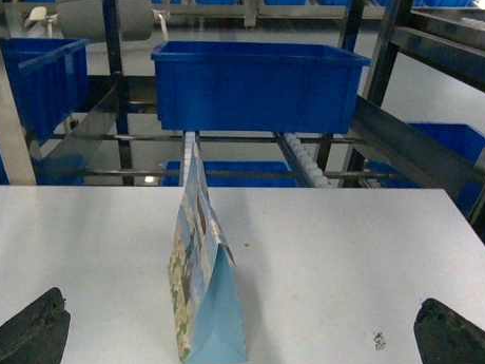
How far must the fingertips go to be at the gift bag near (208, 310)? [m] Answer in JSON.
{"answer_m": 0.21}
